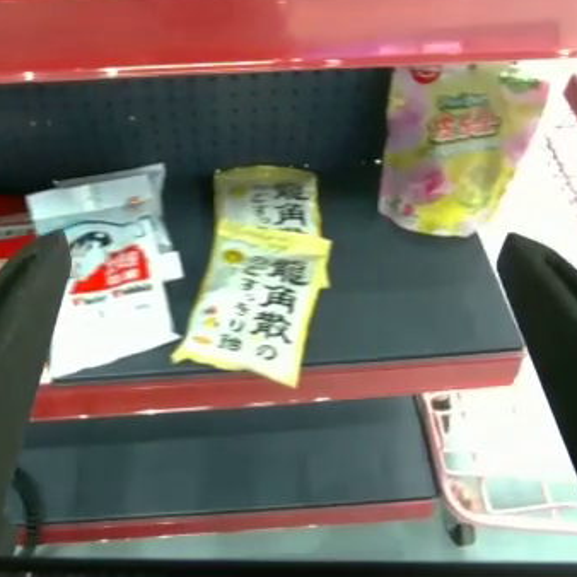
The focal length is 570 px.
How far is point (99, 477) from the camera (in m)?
0.922
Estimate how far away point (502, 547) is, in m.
0.967
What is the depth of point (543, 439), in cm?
106.5
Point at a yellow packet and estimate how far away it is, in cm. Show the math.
Position in the image: (268, 262)
Opposite edges: (202, 287), (310, 315)
Apparent span = √((310 − 202)² + (315 − 287)²) = 112 px
Real span ≈ 12.3 cm
Depth = focal length × real span / apparent span = 570 × 12.3 / 112 = 62.6 cm
